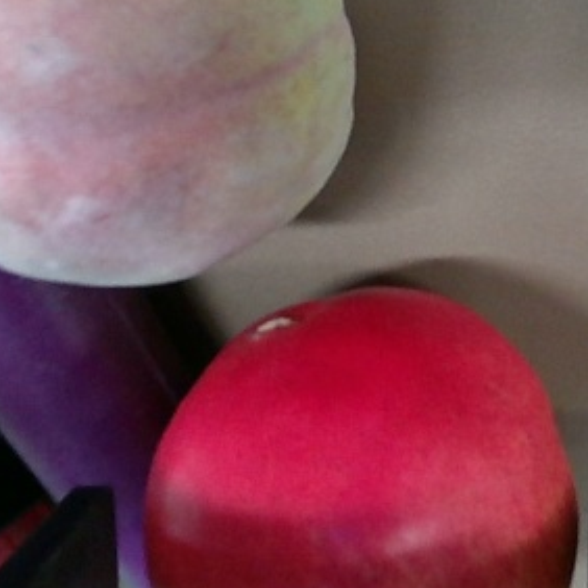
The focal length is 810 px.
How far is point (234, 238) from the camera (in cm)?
12.0
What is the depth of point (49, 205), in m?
0.105
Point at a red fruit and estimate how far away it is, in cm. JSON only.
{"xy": [359, 526], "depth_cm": 11.6}
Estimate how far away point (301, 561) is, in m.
0.116
